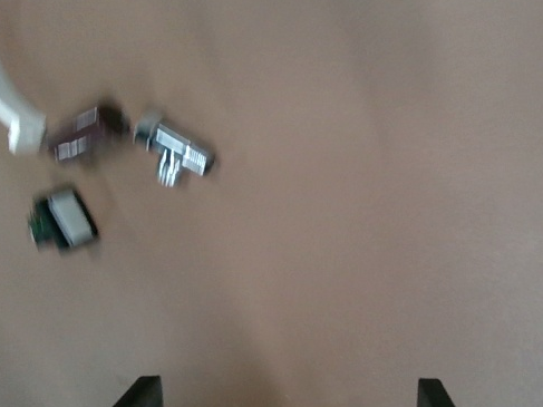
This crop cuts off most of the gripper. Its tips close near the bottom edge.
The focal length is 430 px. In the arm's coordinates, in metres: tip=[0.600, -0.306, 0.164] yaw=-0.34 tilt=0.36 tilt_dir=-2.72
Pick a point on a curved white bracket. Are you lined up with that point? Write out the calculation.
Curved white bracket: at (25, 122)
Going straight down, the gripper lands at: (362, 249)
Offset right in the image ≈ -0.275 m
Offset up in the image ≈ 0.093 m
Image right, in the arm's axes = (cos(yaw), sin(yaw)) = (cos(-0.34), sin(-0.34)) = (0.943, -0.333)
Image up, in the arm's axes = (-sin(yaw), cos(yaw)) = (0.333, 0.943)
Move = offset right * image right + offset up * image up = -0.275 * (0.943, -0.333) + 0.093 * (0.333, 0.943) = (-0.228, 0.179) m
Goal = tip + move = (0.600, -0.306) + (-0.228, 0.179) = (0.372, -0.127) m
Length of the move = sqrt((-0.228)^2 + 0.179^2) = 0.290 m
Lined up (within 0.02 m)? 0.290 >= 0.02, so no
